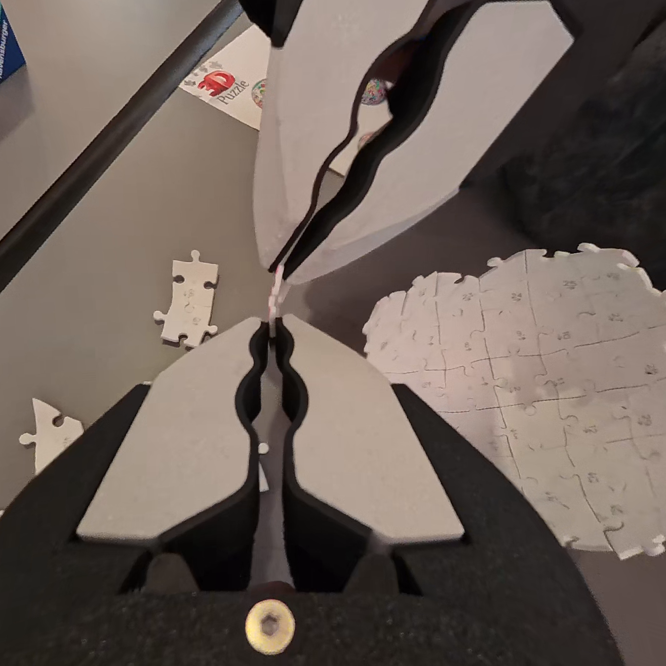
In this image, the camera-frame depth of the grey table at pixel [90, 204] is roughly 9.7 in.
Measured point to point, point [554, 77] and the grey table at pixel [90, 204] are 10.0 in apart.
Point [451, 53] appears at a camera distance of 4.2 in.
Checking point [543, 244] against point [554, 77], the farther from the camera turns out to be point [543, 244].
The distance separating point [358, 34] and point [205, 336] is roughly 6.6 in.
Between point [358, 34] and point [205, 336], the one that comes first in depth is point [358, 34].
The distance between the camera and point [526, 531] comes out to 2.7 in.
